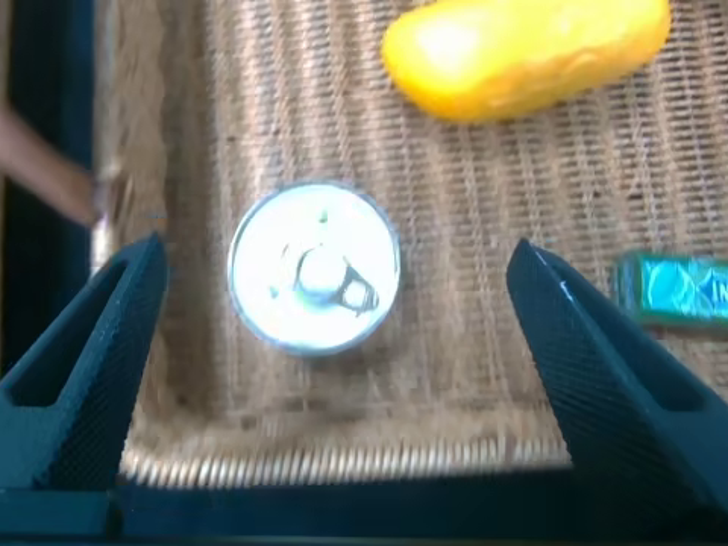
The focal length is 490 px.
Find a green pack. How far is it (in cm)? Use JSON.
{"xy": [713, 288], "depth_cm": 20.5}
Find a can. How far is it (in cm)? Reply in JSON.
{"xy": [316, 272], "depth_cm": 19.0}
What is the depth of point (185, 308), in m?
0.23
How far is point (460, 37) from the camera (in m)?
0.20
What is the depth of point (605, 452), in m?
0.09
